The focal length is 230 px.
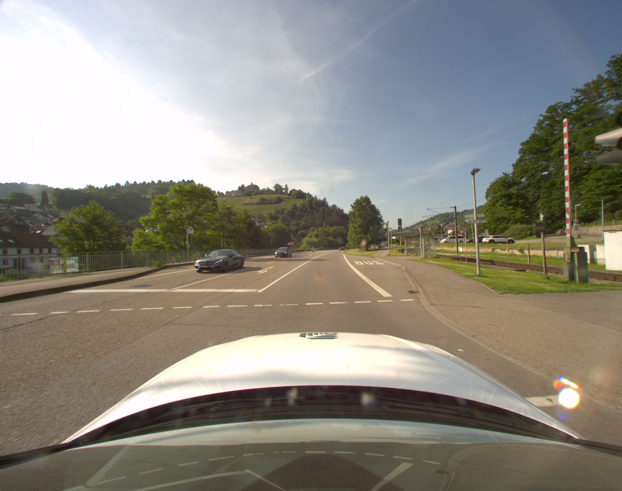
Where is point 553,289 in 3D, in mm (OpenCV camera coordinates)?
(7742, 1445, 7548)

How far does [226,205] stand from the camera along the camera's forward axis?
45.4m

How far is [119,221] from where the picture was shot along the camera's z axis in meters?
20.6

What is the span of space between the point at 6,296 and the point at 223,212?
1469 inches

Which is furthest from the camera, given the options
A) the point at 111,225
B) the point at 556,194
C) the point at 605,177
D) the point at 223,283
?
the point at 556,194

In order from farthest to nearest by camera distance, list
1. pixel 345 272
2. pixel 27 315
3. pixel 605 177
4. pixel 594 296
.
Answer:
pixel 605 177 → pixel 345 272 → pixel 594 296 → pixel 27 315

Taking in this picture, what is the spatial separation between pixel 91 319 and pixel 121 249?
1894 cm

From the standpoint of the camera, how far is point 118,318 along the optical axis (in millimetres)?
5141

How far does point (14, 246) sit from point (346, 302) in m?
105

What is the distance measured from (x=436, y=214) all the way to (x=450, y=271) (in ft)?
91.2

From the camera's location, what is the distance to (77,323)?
4.86m

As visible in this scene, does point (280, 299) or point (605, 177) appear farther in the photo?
point (605, 177)

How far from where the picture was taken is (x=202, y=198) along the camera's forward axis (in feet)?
95.2

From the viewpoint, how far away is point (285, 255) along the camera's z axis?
33.5m

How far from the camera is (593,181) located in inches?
1771

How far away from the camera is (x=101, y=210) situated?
20.4 meters

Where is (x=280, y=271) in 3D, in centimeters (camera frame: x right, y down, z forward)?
(-220, 170, 1468)

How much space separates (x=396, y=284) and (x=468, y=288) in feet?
7.88

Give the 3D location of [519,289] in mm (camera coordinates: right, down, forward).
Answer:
(6645, 1447, 7580)

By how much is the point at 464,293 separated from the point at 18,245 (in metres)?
108

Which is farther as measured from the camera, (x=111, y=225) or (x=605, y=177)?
(x=605, y=177)

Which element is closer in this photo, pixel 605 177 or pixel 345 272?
pixel 345 272

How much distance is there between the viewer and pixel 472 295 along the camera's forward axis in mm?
6872
